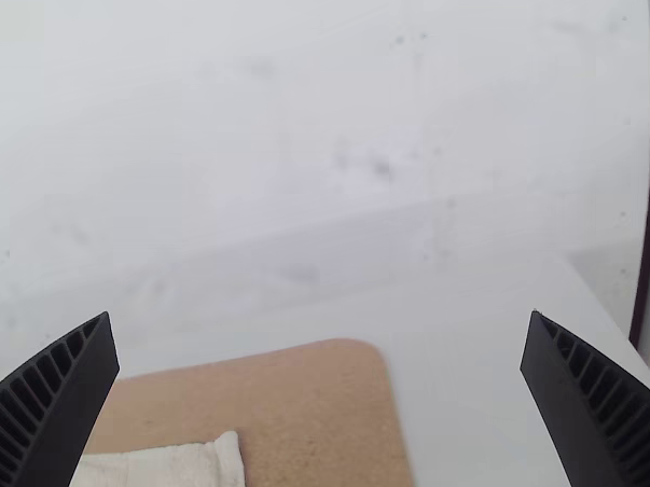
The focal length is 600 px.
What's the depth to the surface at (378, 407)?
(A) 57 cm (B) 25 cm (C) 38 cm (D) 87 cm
(C)
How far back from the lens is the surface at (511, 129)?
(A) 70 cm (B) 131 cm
(A)
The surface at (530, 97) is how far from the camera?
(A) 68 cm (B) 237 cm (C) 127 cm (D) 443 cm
(A)
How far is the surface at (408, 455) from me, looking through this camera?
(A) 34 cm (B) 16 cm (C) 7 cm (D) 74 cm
(A)
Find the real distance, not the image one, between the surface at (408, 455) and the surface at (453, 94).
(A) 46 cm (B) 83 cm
(A)
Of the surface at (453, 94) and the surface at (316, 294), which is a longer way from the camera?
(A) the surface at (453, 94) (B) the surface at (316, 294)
(B)
